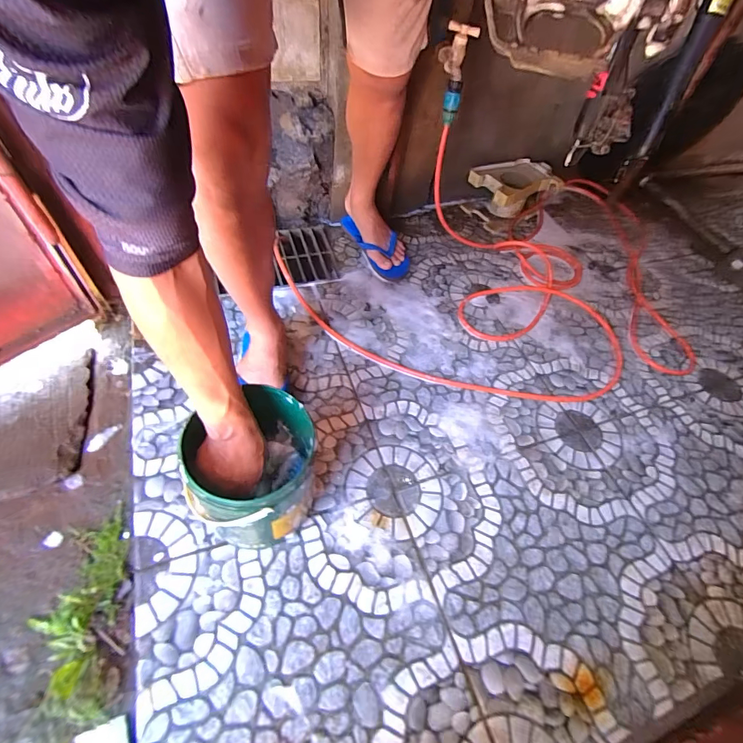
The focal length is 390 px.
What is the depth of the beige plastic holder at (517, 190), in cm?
120.9
